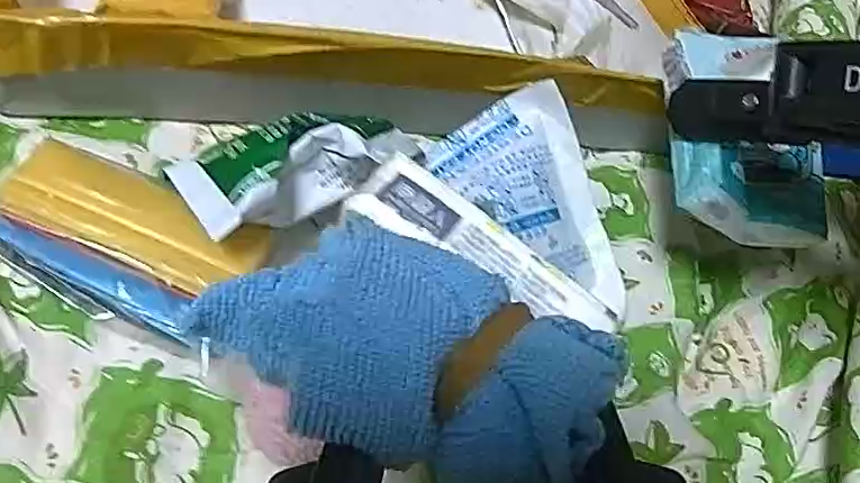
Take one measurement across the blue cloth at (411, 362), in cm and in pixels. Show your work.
Physical size ≈ 5.9 cm
Endpoints: (246, 276), (589, 454)
Size in pixels = √((589 - 246)² + (454 - 276)²) = 386 px
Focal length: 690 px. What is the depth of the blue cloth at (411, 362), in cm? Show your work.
Distance from the camera = focal length · physical size / size in pixels = 690 · 5.9 / 386 = 10.5 cm
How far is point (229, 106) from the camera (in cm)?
22.6
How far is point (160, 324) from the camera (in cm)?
17.2
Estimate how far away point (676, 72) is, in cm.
23.4
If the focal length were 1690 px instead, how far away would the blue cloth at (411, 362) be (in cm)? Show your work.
Distance from the camera = focal length · physical size / size in pixels = 1690 · 5.9 / 386 = 25.8 cm
